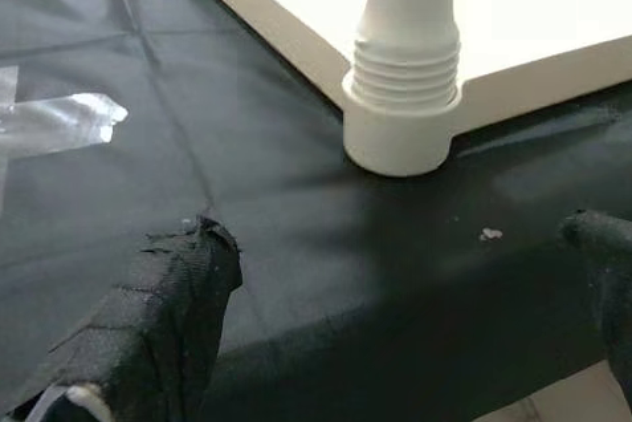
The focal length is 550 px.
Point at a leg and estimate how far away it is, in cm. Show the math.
Position in the image: (400, 89)
Endpoints: (360, 20), (454, 23)
Apparent size = √((454 − 360)² + (23 − 20)²) = 94 px
Real size ≈ 4.1 cm
Distance = focal length × real size ÷ apparent size = 550 × 4.1 ÷ 94 = 24.0 cm
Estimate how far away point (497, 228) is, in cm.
24.1
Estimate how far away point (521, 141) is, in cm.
29.5
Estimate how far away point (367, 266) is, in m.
0.219
